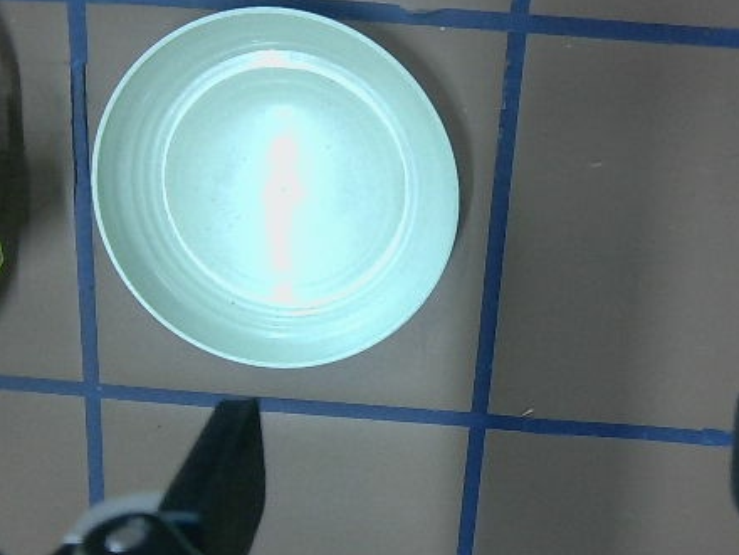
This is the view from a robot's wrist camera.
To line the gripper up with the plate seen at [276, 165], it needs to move 10.7 cm left.
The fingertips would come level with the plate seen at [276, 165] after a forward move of 27.7 cm.
